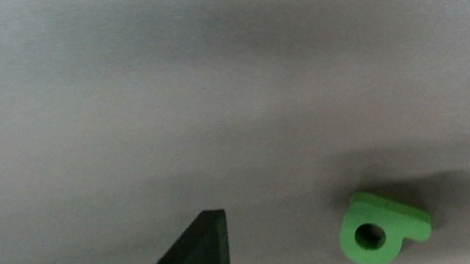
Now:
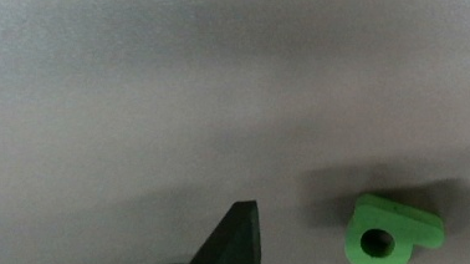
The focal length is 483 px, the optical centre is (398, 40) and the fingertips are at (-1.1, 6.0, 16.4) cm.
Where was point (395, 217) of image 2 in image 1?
[387, 213]
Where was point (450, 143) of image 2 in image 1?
[437, 143]
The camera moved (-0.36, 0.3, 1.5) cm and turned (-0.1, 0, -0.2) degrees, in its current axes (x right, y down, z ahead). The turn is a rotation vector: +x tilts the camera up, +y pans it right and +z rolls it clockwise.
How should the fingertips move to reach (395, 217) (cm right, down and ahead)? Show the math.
In image 1: (387, 213)
Lens distortion: small
Without the rotation = (387, 213) rotated by (0.1, 0, 0.2) degrees = (386, 212)
Disparity in x = 386 - 395 = -9 px, too small to triangulate
Depth ≈ 16.3 cm
Right of the camera = (x - centre x) · depth / focal length = (395 - 398) · 16.3 / 483 = -0.1 cm
Down from the camera = (y - centre y) · depth / focal length = (217 - 40) · 16.3 / 483 = 6.0 cm
From the fingertips = (right, down, depth) - fingertips = (-0.1, 6.0, 16.3) - (-1.1, 6.0, 16.4) = (1.0, 0.0, -0.1) cm
Between the fingers? yes
